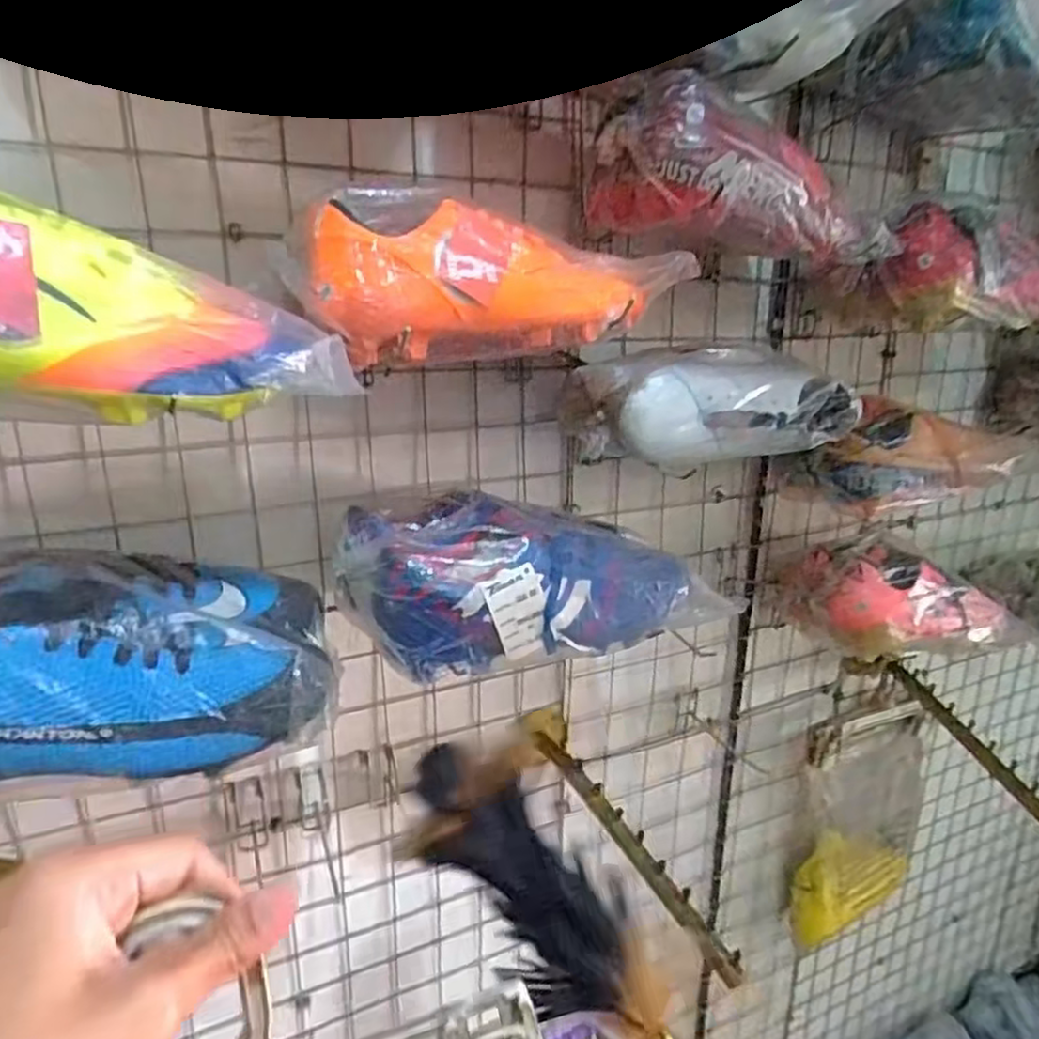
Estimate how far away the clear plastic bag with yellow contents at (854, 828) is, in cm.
102.1
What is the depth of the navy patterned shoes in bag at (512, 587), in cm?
53.6
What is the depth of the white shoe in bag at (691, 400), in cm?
61.1
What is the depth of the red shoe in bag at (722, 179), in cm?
55.5
